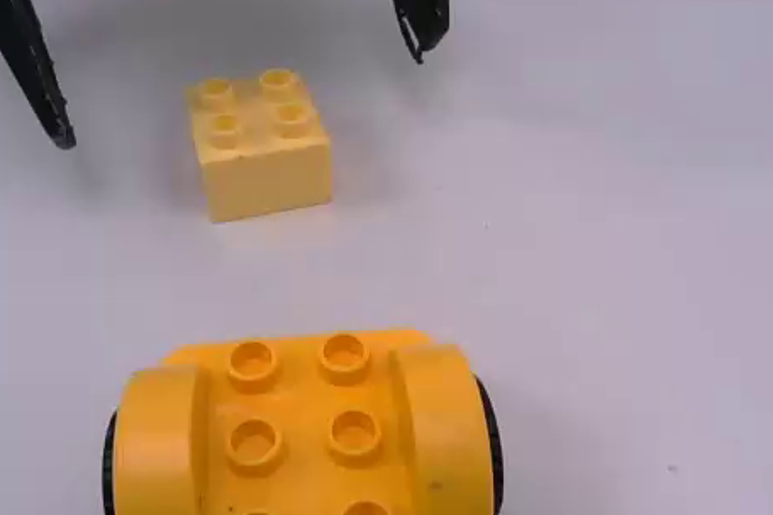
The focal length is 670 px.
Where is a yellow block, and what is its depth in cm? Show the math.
Position in the image: (261, 139)
Opposite edges: (197, 153), (324, 130)
Size in pixels = sqrt((324 - 197)^2 + (153 - 130)^2) = 129 px
True size ≈ 3.3 cm
Depth = focal length * true size / size in pixels = 670 * 3.3 / 129 = 17.1 cm
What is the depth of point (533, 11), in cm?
26.1
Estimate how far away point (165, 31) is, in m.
0.25
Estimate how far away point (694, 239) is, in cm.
17.9
